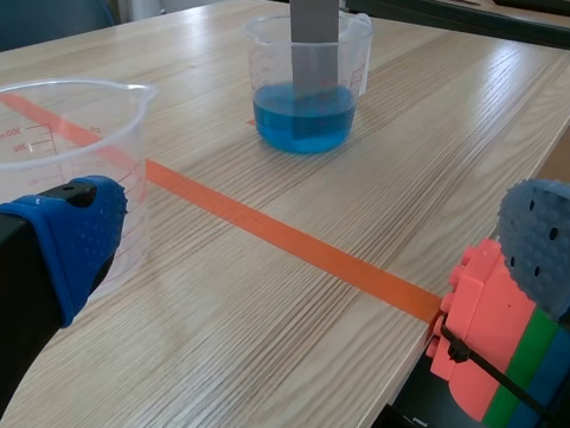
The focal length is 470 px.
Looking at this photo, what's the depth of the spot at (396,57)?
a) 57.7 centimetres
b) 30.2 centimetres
a)
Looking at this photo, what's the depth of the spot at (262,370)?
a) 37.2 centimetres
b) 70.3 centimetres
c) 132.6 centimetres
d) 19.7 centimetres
d)
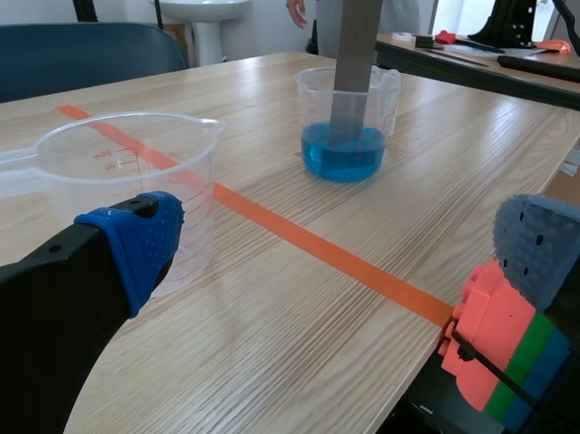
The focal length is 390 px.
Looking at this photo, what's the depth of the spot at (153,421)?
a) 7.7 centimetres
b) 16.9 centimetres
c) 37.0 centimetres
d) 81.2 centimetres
b)
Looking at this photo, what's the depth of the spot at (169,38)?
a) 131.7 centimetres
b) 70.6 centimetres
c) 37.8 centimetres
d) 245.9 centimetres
b)
